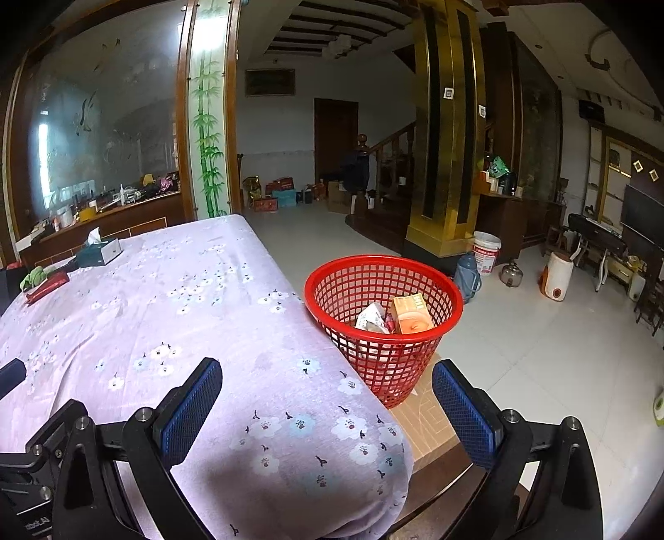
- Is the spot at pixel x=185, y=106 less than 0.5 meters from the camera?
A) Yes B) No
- B) No
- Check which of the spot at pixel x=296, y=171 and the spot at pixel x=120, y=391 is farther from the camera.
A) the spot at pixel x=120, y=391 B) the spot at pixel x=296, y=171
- B) the spot at pixel x=296, y=171
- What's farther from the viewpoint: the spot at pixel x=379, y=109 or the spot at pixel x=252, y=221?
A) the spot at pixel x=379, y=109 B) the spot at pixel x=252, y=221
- A) the spot at pixel x=379, y=109
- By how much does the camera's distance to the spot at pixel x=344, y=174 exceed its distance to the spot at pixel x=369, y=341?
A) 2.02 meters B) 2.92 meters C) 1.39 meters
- B) 2.92 meters
